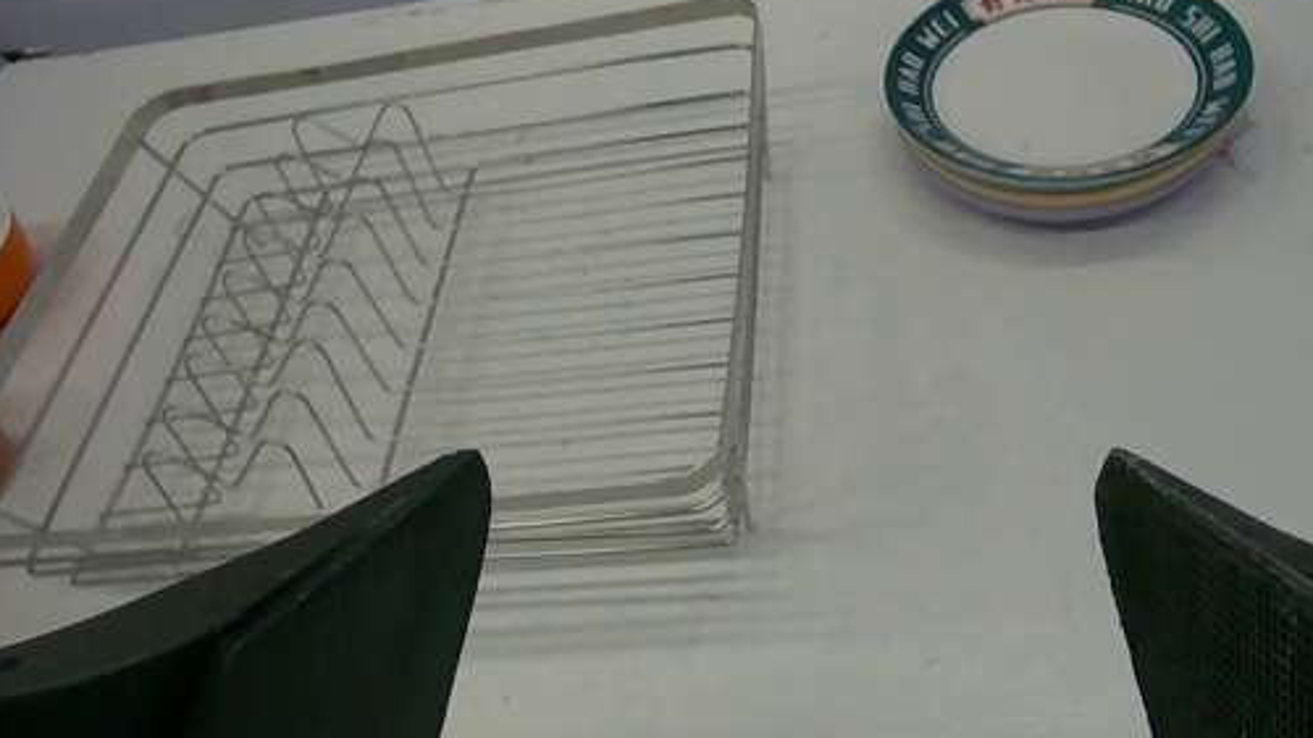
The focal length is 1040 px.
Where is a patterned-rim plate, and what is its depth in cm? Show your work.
Position in the image: (1177, 9)
Edges: (886, 77), (1251, 77)
Span in pixels = 1251 - 886 = 365 px
Physical span ~ 19.6 cm
Distance from the camera = focal length * physical span / span in pixels = 1040 * 19.6 / 365 = 55.8 cm
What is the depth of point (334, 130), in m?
0.762
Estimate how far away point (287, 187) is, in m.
0.726
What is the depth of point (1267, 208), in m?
0.553
